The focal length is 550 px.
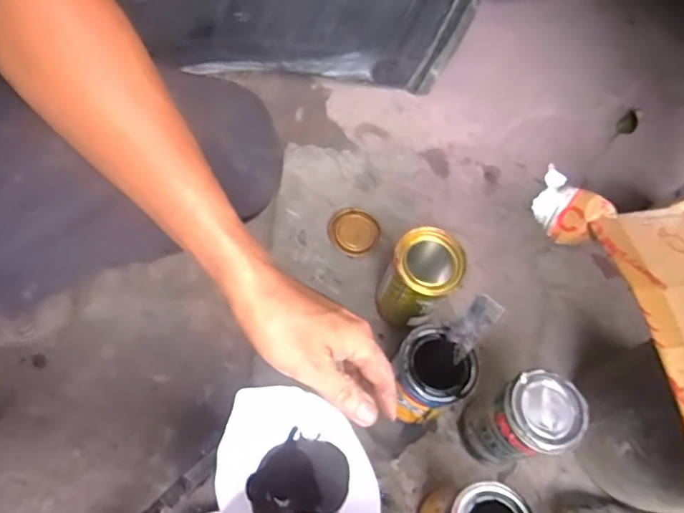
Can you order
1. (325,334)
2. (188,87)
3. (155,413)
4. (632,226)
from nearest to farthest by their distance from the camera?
(325,334) → (188,87) → (632,226) → (155,413)

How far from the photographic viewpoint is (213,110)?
0.429m

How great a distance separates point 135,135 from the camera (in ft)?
1.136

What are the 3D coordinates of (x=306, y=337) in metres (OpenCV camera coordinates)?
(-0.024, 0.055, 0.373)

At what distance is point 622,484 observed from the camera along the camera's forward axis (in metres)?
0.575

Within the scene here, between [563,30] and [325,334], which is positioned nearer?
[325,334]

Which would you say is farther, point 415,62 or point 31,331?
point 415,62

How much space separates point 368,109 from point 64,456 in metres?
0.587

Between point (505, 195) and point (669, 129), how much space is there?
0.907 feet

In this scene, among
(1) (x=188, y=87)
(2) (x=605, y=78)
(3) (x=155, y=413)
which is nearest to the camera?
(1) (x=188, y=87)

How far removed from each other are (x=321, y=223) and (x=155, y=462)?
339 mm

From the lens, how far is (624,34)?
0.905 meters

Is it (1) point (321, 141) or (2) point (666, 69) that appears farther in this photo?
(2) point (666, 69)

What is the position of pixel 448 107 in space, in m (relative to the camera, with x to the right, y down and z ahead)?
(0.152, -0.215, 0.816)

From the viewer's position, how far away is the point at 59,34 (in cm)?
31.9

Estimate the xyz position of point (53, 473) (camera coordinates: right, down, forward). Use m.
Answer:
(-0.309, 0.232, 0.576)

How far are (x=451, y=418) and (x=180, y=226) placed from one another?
40.2 centimetres

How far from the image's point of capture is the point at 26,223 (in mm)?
397

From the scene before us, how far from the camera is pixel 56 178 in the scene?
394 mm

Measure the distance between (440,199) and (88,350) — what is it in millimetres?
479

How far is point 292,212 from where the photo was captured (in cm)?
70.8

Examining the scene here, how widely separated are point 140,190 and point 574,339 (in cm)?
53.2

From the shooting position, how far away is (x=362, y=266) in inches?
26.51
